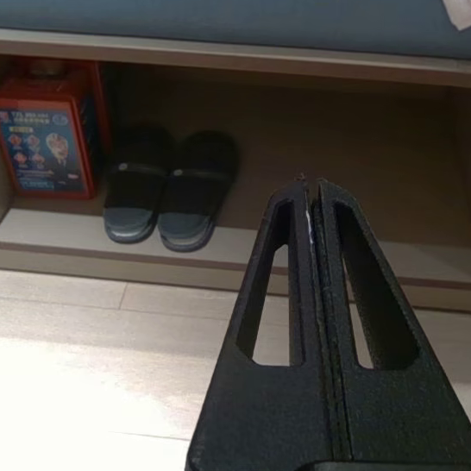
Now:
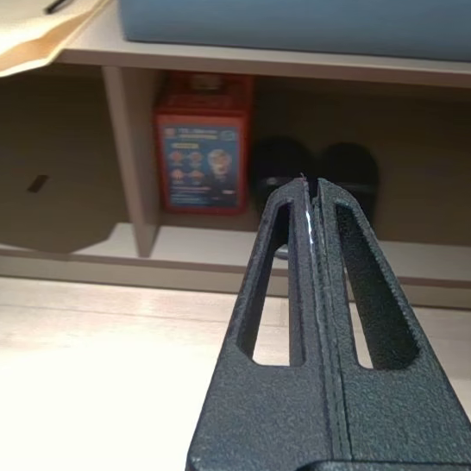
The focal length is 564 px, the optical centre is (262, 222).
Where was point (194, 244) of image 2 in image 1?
[37, 227]
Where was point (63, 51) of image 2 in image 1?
out of view
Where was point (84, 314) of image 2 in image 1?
out of view
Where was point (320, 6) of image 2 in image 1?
out of view
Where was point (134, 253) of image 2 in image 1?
out of view
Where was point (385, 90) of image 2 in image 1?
[267, 80]
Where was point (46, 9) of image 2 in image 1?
out of view
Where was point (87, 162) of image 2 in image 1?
out of view
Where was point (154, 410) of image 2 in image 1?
out of view
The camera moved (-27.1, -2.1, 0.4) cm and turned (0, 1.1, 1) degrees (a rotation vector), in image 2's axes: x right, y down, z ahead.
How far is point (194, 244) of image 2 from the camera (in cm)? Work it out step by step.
Match in image 1: (37, 227)
Lens distortion: small
With the camera's turn undone = (37, 227) rotated by (0, -1.1, -1) degrees = (24, 231)
Disparity in x = 24 − 194 = -170 px
Pixels from centre = 24 − 262 = -238 px
Depth = (focal length × move right − pixels from centre × move ahead) / disparity = (564 × (-27.1) − (-238) × 0.4) / (-170) = (-15284.4 − (-95.2)) / (-170) = -15189.2 / (-170) = 89.3 cm
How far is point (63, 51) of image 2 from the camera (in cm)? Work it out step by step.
Match in image 1: out of view, so can't triangulate
Depth by eye ≈ 61.2 cm
